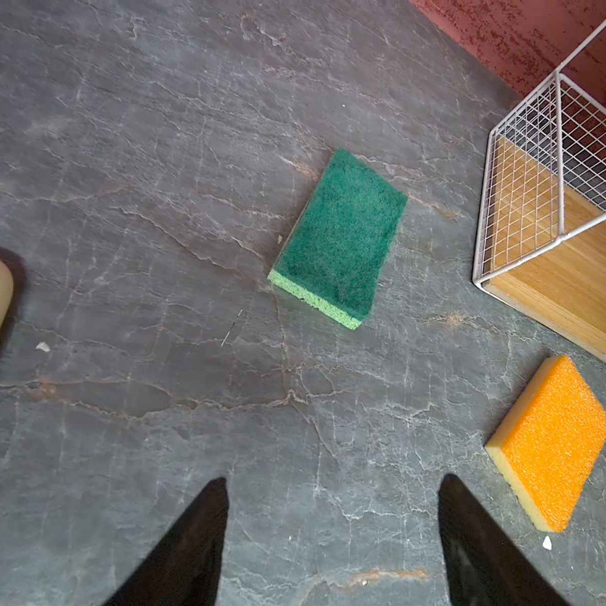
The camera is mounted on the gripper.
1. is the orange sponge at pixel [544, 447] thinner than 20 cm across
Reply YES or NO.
YES
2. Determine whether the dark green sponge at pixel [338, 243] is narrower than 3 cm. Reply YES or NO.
NO
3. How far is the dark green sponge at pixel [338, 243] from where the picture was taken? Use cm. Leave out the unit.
23.8
